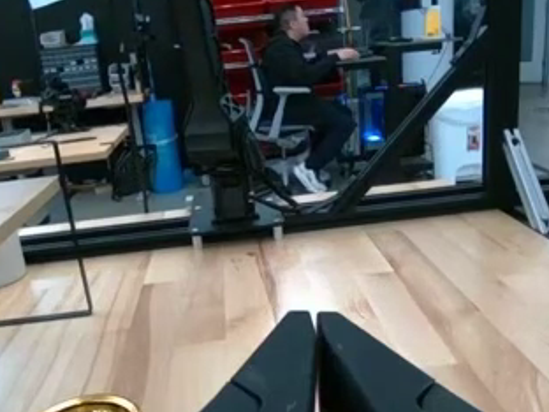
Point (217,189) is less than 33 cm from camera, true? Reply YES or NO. NO
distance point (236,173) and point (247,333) 28.2 cm
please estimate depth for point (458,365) 43.3 cm
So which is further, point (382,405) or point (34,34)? point (34,34)
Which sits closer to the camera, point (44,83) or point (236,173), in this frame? point (236,173)
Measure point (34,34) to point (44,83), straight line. 38.5 cm
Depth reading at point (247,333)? 51.3 cm
